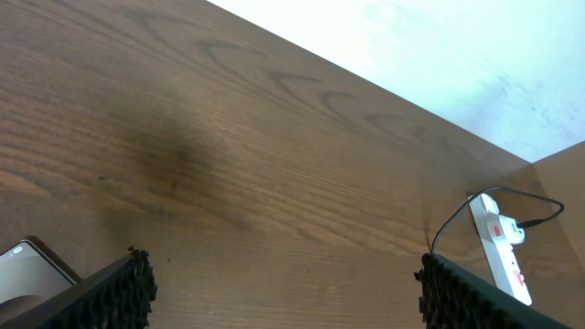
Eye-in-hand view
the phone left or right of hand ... Left.
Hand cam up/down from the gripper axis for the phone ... Down.
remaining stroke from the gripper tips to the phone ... 8.3 cm.
